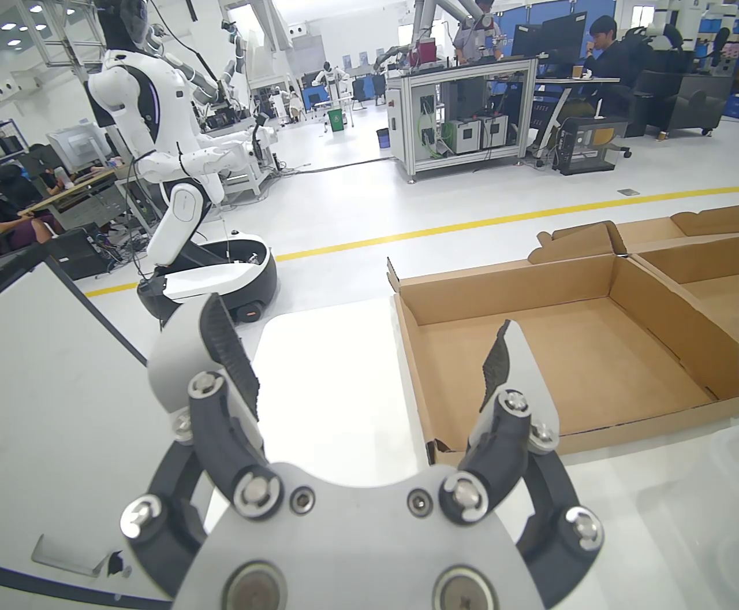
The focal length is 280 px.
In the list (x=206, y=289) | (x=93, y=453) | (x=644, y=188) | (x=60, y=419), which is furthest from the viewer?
(x=644, y=188)

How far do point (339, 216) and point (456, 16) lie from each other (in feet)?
7.82

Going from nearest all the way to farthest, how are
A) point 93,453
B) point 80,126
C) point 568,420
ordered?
point 568,420, point 93,453, point 80,126

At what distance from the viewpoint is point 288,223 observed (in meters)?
2.63

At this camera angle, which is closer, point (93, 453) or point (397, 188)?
point (93, 453)

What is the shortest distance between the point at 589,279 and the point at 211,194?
4.951 feet

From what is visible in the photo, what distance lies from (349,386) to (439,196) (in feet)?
8.28

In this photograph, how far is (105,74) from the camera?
2.675 feet

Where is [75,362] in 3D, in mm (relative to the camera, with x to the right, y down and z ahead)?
(-439, 82, 398)

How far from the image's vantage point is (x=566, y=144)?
2352 mm

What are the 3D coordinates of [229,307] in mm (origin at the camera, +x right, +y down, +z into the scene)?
(-720, -9, 1510)

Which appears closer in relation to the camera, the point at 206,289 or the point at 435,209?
the point at 206,289

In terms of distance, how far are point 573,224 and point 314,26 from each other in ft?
22.60

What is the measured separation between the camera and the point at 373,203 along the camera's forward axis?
8.714ft

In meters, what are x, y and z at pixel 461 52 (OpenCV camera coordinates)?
(1.065, -2.693, 2.735)

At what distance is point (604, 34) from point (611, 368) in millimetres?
3656

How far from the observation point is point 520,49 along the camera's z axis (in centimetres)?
248.1

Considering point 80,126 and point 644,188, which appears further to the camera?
point 80,126

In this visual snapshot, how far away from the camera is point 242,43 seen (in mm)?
3237

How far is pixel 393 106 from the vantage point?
269.8 centimetres

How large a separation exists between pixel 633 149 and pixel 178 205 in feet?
13.61

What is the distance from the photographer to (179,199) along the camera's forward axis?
124.3 cm

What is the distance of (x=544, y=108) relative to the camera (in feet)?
8.48
